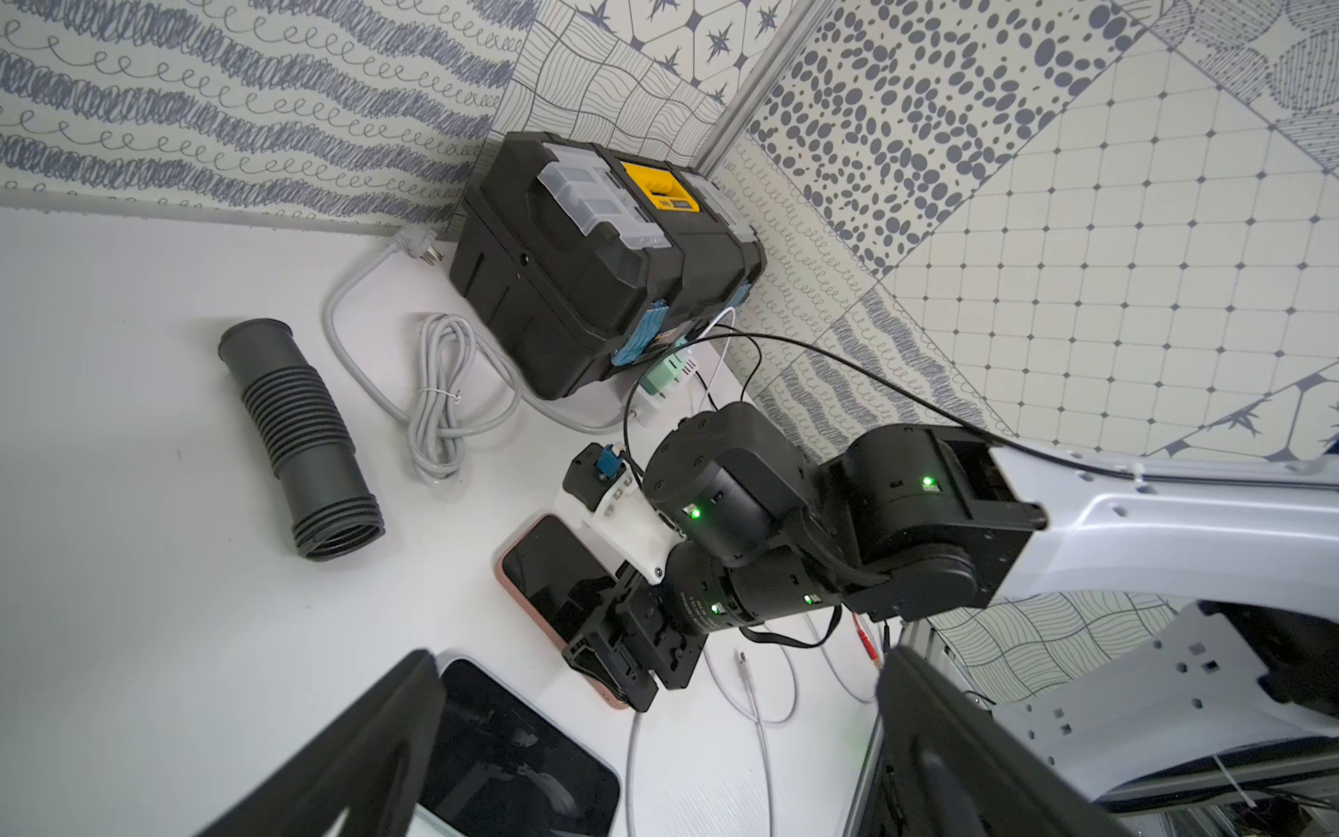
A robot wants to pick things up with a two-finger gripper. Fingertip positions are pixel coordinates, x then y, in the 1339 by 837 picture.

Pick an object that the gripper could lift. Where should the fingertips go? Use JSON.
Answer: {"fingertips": [[224, 452], [366, 434]]}

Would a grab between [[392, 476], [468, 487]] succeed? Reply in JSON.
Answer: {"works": false, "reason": "off_balance"}

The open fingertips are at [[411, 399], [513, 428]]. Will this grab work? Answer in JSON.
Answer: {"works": true}

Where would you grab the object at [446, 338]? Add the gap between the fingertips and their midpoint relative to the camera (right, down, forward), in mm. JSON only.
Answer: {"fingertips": [[402, 395], [469, 410]], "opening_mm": 56, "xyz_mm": [-200, -4, 419]}

